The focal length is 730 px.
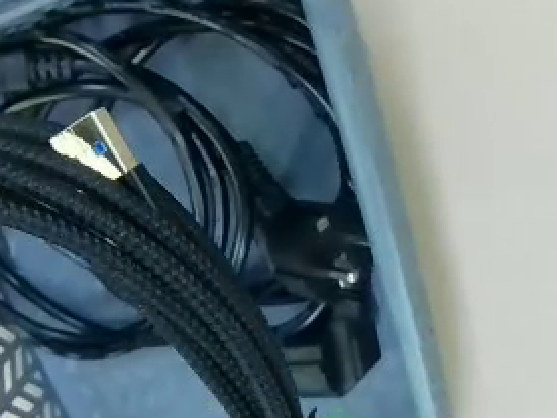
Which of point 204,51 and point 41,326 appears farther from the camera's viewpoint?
point 41,326

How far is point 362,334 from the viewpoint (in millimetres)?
296

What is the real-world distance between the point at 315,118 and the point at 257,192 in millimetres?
44

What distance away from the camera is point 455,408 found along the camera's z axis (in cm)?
34.0

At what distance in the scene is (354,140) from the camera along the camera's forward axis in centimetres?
17.1

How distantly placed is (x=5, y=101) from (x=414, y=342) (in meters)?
0.18

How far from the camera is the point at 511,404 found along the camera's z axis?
33.4 centimetres

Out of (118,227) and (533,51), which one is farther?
(533,51)

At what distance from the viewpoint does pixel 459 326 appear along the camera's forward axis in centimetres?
32.3

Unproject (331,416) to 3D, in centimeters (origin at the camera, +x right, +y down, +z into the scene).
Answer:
(2.6, 10.2, 34.9)

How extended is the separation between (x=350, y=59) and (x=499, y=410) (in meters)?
0.23

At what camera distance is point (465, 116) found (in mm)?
288

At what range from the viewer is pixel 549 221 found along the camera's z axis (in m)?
0.30

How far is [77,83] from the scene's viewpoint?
26.4cm

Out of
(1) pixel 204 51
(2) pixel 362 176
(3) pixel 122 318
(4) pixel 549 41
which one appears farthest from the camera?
(3) pixel 122 318

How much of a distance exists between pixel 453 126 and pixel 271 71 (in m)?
0.08

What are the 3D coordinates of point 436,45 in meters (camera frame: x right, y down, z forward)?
(0.062, -0.065, 0.280)

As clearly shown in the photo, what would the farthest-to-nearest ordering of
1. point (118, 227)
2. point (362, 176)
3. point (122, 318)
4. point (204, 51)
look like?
1. point (122, 318)
2. point (204, 51)
3. point (362, 176)
4. point (118, 227)

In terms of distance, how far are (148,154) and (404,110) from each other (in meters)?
0.11

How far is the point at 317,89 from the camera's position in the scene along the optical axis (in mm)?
269

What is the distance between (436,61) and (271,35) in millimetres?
67

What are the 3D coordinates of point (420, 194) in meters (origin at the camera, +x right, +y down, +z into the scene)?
(0.060, -0.006, 0.304)

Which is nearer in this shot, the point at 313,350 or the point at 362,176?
the point at 362,176
